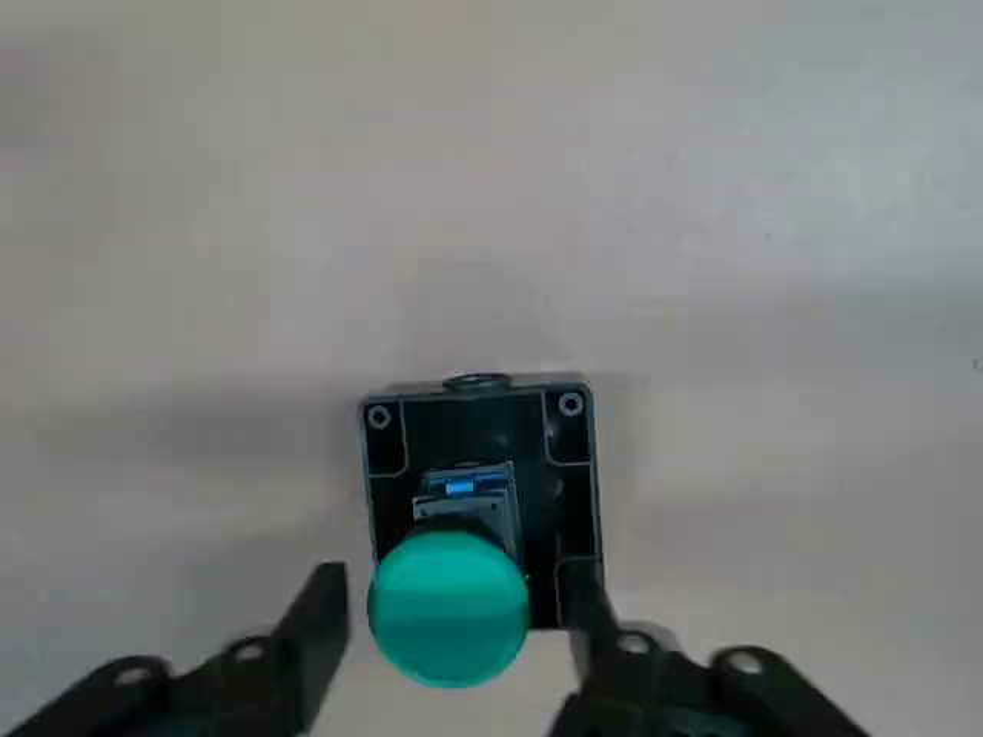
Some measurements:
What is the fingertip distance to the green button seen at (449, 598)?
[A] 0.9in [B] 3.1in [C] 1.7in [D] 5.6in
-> [A] 0.9in
